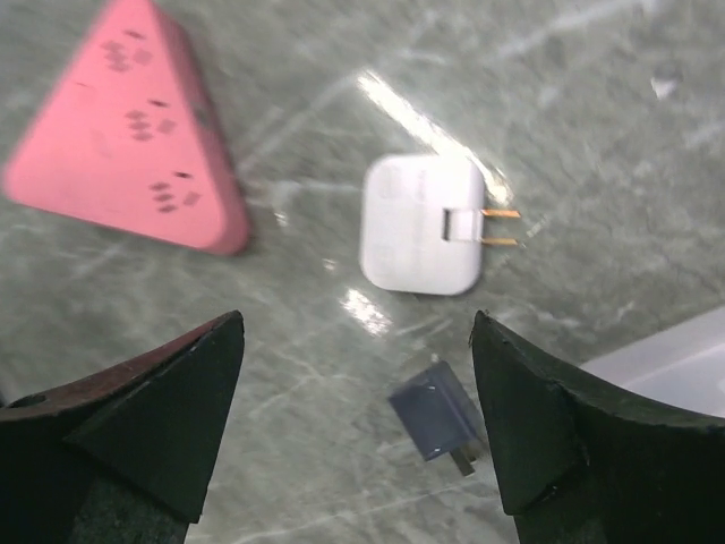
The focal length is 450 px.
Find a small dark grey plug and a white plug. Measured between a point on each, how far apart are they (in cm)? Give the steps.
Small dark grey plug: at (436, 421), depth ≈ 19.6 cm
White plug: at (419, 227), depth ≈ 20.9 cm
Difference across the image ≈ 8.7 cm
Depth difference = 20.9 - 19.6 = 1.3 cm
Straight-line distance = √(difference across the image² + depth difference²) = √(8.7² + 1.3²) = 8.8 cm
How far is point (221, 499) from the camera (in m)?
0.266
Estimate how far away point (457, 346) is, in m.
0.221
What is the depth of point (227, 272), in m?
0.261
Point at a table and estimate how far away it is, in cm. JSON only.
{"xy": [634, 136], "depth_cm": 19.5}
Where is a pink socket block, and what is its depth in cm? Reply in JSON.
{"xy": [126, 141], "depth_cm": 23.6}
